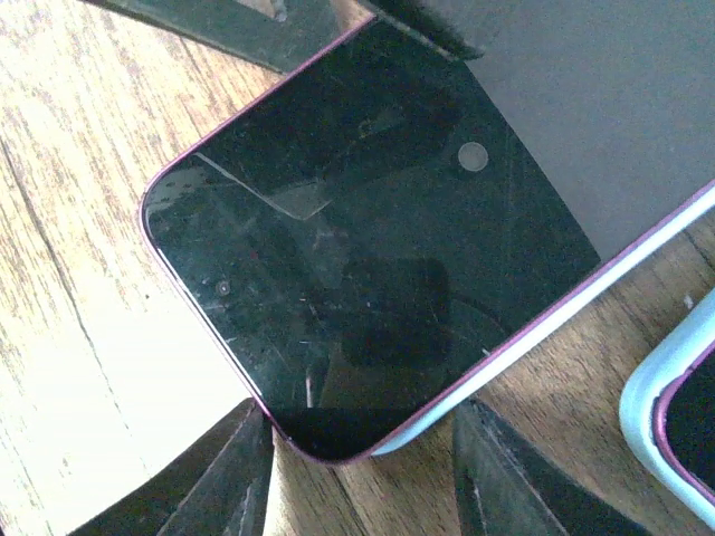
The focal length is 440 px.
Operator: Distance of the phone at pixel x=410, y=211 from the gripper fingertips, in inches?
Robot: 1.9
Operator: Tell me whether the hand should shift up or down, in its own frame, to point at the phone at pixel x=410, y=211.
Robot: up
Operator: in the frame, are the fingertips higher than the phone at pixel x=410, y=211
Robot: no
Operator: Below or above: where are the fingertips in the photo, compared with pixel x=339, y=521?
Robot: above
